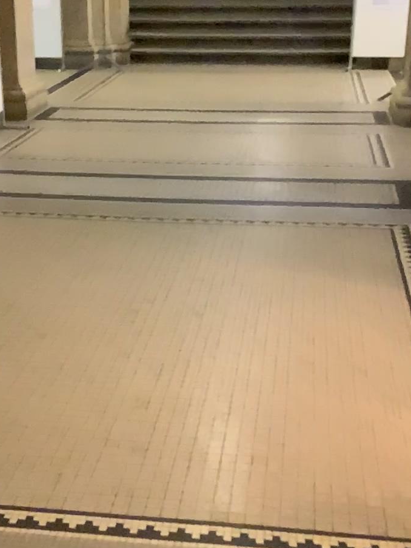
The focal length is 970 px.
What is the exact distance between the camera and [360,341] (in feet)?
11.8

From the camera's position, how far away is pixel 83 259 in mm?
4480

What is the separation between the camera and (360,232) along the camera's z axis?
4.90 meters

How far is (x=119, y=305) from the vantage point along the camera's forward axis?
12.9 ft

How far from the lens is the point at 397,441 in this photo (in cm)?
289

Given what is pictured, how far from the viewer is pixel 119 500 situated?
8.42 ft

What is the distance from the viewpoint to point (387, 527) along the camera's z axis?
2460mm

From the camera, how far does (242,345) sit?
355 cm

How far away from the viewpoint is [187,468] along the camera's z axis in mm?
2729
